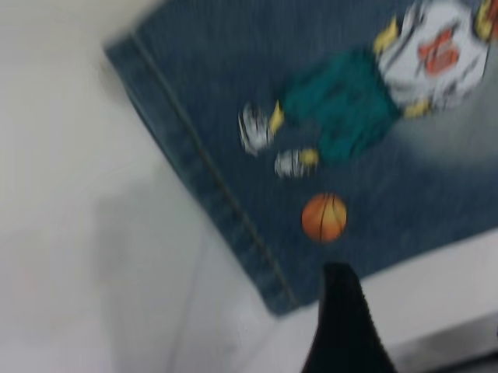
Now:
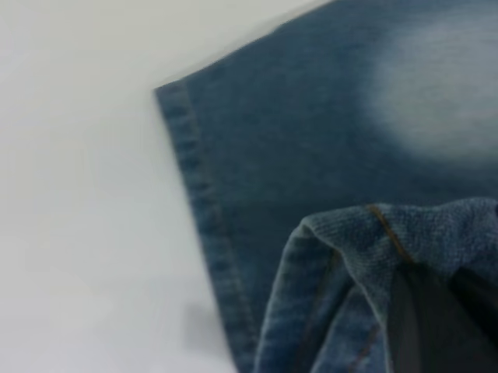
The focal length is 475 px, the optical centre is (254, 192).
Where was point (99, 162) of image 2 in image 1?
out of view
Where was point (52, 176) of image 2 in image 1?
out of view
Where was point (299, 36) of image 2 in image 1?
out of view
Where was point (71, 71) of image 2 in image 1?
out of view
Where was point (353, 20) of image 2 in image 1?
out of view
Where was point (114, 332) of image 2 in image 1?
out of view
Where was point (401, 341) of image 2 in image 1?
on the gripper
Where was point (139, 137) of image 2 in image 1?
out of view
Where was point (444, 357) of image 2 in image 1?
on the gripper
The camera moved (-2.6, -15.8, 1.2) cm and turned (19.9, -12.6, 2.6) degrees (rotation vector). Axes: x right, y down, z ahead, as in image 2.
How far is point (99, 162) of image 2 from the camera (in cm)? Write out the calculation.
Same point in image 1: out of view, so can't triangulate
Estimated depth ≈ 30.0 cm
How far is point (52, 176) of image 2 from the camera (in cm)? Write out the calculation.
Same point in image 1: out of view, so can't triangulate
Estimated depth ≈ 30.1 cm
